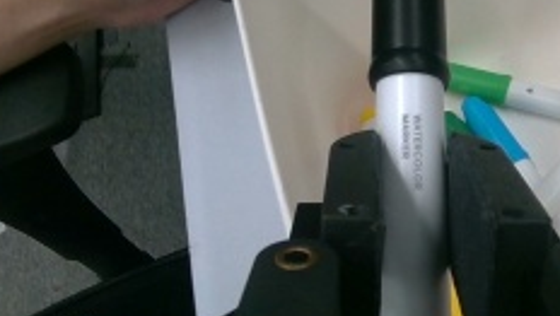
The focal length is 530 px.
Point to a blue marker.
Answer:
[491, 126]

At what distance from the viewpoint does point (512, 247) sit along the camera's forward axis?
68 mm

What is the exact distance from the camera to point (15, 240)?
1256 mm

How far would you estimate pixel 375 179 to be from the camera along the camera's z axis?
8.3 centimetres

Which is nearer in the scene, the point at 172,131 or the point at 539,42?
the point at 539,42

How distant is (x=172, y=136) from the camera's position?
1231mm

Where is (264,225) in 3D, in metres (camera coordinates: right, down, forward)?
(-0.008, 0.038, 0.305)

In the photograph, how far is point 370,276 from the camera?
0.074 m

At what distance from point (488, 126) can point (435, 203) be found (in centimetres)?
18.5

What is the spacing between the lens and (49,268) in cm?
119.2

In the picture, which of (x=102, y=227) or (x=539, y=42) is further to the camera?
(x=102, y=227)

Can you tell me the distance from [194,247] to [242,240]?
0.029 meters

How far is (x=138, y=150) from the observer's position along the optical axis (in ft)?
4.081

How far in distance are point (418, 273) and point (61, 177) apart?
0.433m

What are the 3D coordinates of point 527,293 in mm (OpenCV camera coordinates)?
(34, 19, 69)

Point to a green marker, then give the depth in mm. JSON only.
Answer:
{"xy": [522, 97], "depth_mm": 259}

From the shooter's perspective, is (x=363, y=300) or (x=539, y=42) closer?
(x=363, y=300)

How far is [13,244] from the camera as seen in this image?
125.1cm

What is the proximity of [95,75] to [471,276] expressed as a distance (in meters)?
1.401
